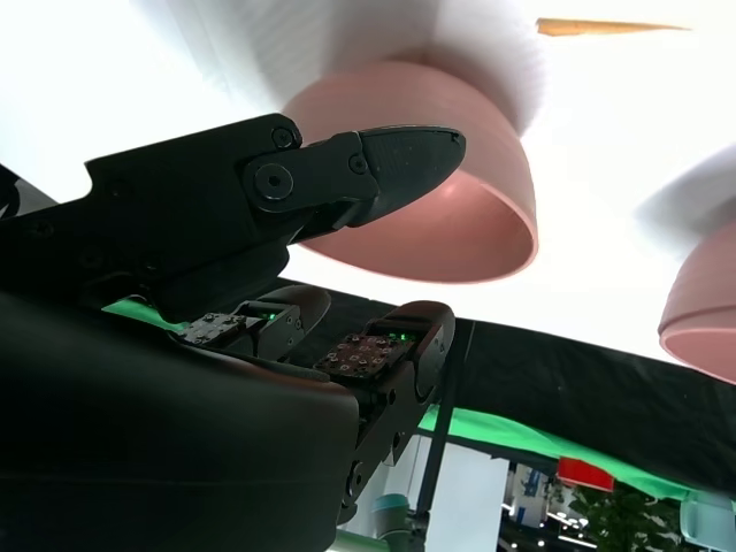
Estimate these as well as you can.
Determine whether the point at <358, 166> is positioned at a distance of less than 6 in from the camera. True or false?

True

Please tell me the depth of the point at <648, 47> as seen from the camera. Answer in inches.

About 5.9 in

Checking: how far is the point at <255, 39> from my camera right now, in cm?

About 18.8 cm

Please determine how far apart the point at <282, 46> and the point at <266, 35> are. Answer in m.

About 0.008 m

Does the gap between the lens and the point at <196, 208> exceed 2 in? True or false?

True

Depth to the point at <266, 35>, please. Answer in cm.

About 18.4 cm

